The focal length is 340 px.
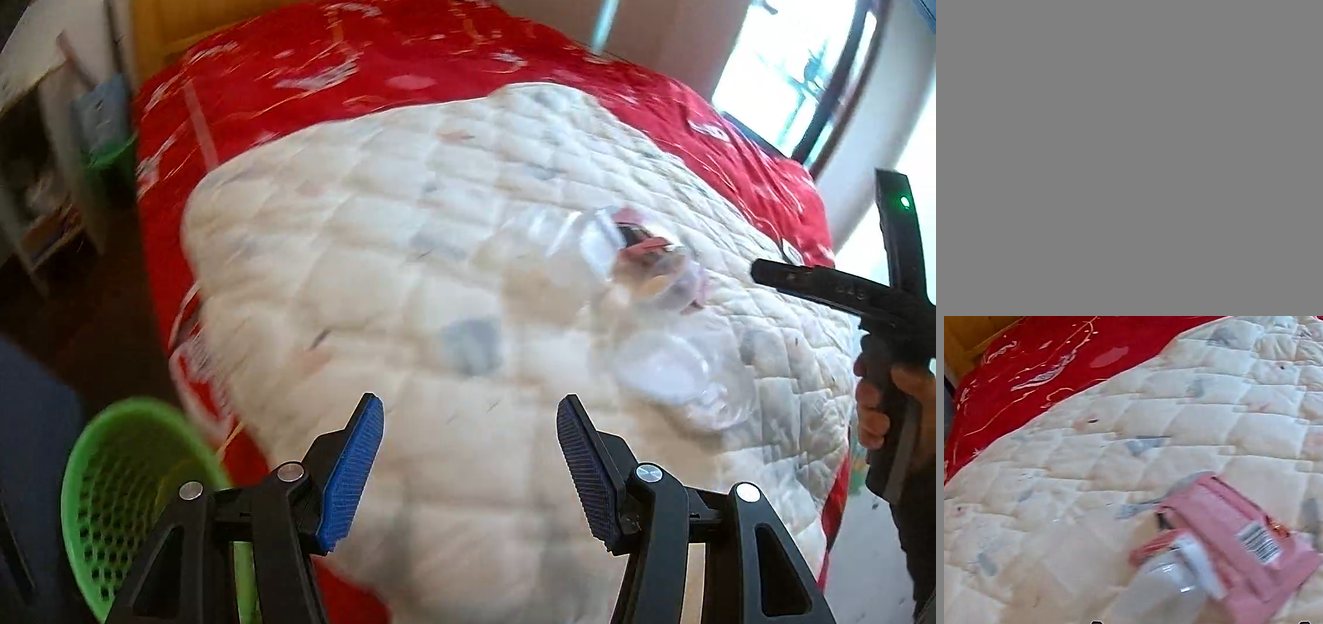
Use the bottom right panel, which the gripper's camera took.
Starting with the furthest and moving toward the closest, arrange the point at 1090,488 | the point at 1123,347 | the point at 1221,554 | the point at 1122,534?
1. the point at 1123,347
2. the point at 1090,488
3. the point at 1122,534
4. the point at 1221,554

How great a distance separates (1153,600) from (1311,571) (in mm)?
107

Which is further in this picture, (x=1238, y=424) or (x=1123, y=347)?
(x=1123, y=347)

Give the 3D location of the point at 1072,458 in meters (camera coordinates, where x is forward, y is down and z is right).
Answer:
(0.409, -0.016, -0.075)

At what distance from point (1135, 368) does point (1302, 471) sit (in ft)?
1.142

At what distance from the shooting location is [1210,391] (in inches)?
16.49

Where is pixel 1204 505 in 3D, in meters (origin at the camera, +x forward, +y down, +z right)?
(0.245, 0.026, 0.052)

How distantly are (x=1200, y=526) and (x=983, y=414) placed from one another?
2.173ft

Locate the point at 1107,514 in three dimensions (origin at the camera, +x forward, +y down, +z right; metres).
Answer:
(0.314, 0.040, -0.025)

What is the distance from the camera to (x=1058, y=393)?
0.639 m

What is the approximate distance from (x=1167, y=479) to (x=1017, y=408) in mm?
457

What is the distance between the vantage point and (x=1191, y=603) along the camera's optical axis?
0.653 ft

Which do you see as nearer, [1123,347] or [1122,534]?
[1122,534]

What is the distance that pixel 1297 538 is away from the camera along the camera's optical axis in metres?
0.212

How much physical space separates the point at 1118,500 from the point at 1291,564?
0.173 m

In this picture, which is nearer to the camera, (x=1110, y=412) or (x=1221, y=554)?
(x=1221, y=554)

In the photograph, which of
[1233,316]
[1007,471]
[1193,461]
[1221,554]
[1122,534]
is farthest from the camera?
[1233,316]

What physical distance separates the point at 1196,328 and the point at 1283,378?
0.199 meters

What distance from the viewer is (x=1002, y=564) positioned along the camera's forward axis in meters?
0.309

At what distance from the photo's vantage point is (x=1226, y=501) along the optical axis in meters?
0.242

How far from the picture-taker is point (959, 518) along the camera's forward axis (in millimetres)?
412

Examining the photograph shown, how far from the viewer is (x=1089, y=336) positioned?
905 mm

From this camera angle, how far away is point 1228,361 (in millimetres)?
472
